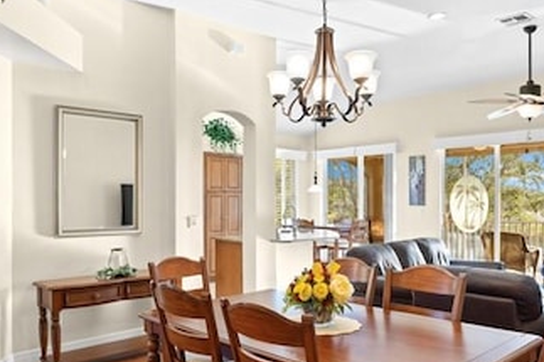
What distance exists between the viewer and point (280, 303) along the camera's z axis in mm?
2830

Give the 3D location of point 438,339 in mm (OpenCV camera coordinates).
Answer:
(730, 708, 2213)

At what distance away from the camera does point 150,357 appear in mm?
2674

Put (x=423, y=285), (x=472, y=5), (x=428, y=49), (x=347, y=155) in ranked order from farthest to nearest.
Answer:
1. (x=347, y=155)
2. (x=428, y=49)
3. (x=472, y=5)
4. (x=423, y=285)

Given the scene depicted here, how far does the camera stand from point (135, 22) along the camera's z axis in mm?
4663

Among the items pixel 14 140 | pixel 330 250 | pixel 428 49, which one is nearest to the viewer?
pixel 14 140

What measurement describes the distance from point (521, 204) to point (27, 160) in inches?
277

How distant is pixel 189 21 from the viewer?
4.93 metres

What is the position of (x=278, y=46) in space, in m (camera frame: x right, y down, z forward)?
(0.05, -1.56, 5.88)

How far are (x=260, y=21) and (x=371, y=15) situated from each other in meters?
1.07

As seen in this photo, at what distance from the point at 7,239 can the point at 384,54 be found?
15.9 ft

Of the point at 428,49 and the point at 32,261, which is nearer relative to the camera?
the point at 32,261

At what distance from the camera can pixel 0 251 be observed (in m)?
3.71

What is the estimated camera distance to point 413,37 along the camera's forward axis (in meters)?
5.68

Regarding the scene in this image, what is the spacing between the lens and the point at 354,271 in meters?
3.07

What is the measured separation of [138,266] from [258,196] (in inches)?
62.6

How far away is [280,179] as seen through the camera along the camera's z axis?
35.3 feet

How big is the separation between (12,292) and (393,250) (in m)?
3.89

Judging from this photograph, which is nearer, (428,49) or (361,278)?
(361,278)

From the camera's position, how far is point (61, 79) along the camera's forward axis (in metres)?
4.18

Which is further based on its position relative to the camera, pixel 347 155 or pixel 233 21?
pixel 347 155

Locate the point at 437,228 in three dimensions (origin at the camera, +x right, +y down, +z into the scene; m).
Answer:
(2.76, 0.82, 8.57)

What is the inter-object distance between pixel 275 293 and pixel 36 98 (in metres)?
2.63
